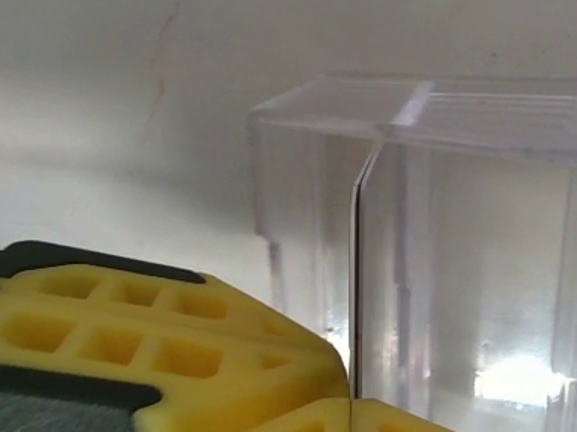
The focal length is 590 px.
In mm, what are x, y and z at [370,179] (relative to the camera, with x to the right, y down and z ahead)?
(20, -9, 145)

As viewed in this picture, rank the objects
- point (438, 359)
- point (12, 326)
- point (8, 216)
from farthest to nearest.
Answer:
point (8, 216), point (438, 359), point (12, 326)

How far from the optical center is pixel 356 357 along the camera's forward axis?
0.16 m

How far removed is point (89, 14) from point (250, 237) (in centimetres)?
8.9

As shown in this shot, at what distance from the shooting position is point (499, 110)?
12.0cm

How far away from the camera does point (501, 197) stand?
12.5 centimetres

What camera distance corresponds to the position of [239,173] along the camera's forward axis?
172 mm

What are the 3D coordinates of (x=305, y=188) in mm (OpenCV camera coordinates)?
(5, -7, 159)

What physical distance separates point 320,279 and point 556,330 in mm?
64

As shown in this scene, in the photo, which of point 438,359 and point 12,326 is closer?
point 12,326

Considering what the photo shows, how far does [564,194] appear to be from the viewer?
0.382ft

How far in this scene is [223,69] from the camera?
16.5 cm

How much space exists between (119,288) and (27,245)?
25 millimetres

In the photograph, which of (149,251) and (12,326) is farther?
(149,251)

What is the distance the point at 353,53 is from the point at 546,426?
100 millimetres

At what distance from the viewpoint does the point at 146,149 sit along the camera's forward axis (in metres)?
0.20

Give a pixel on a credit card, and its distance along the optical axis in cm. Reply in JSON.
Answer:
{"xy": [352, 276], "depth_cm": 15.6}

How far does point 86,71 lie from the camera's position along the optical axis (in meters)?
0.20
